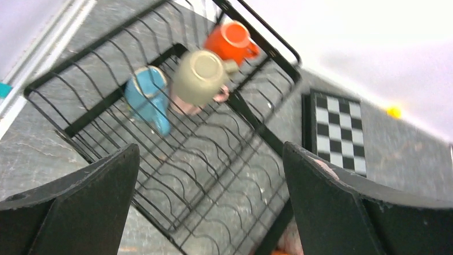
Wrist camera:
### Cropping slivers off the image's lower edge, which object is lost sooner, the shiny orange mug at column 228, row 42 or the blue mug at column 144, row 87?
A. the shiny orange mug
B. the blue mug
B

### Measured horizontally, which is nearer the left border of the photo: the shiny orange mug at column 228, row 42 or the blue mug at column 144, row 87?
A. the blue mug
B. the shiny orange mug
A

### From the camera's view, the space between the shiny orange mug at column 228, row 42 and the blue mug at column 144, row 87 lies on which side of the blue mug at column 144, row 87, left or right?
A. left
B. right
B

